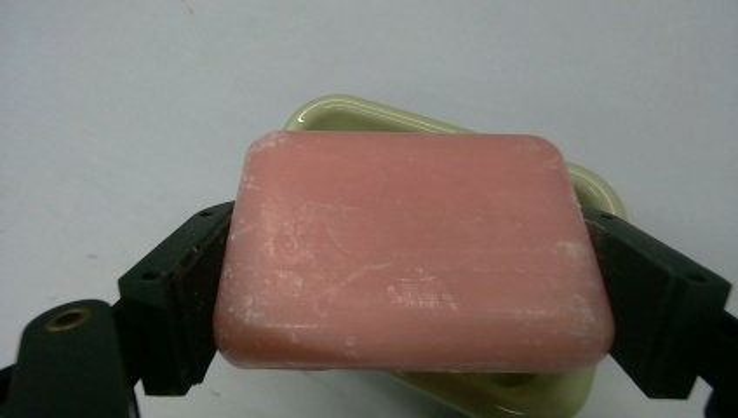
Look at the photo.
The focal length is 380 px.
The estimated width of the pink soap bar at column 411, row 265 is 0.049 m.
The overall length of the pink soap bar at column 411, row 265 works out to 0.070 m.
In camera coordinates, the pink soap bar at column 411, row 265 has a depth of 0.070 m.
